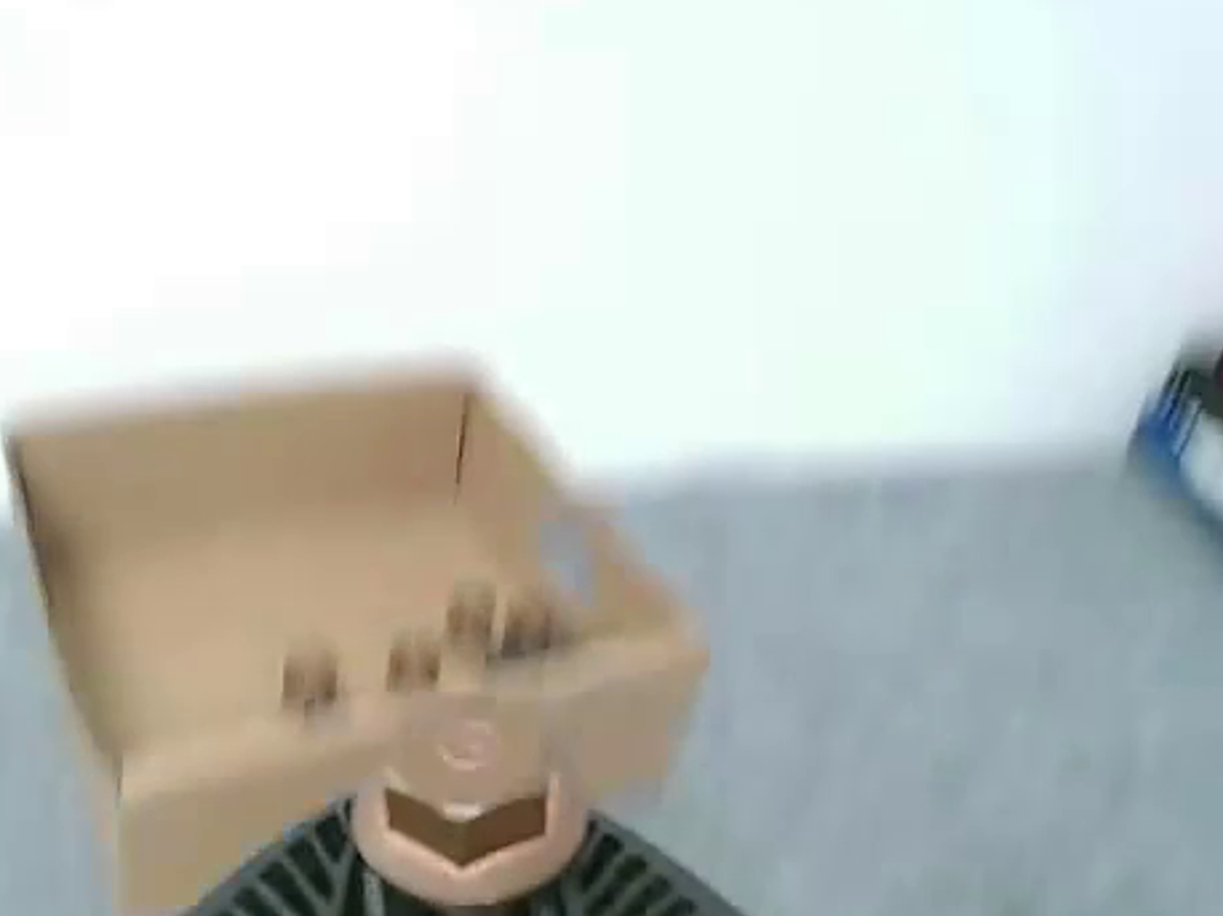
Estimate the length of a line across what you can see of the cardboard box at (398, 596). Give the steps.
Real size ~ 20.6 cm
Opposite edges: (66, 682), (617, 540)
Apparent size = sqrt((617 - 66)**2 + (682 - 540)**2) = 569 px
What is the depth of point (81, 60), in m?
0.412
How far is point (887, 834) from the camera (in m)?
0.439
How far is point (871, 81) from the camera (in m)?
0.511
